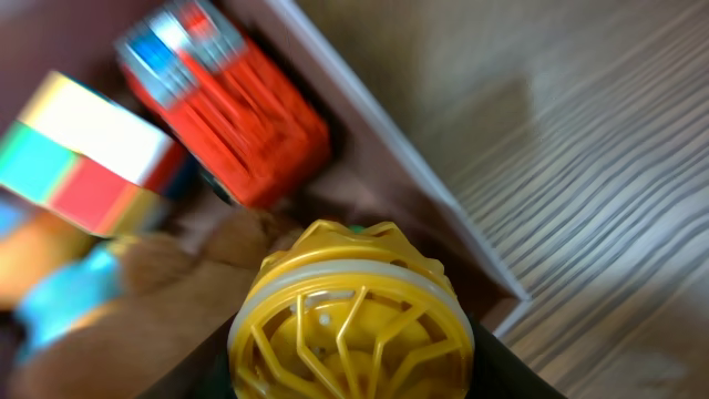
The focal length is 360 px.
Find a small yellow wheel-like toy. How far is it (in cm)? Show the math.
Pixel: (350, 327)
Edges: (242, 309), (461, 309)
Size in the image = 461 − 242 = 219 px
Real size ≈ 4.5 cm
Distance = focal length × real size / size in the image = 360 × 4.5 / 219 = 7.4 cm
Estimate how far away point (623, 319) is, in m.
0.22
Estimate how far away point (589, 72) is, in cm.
23.2
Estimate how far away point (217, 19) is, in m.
0.14
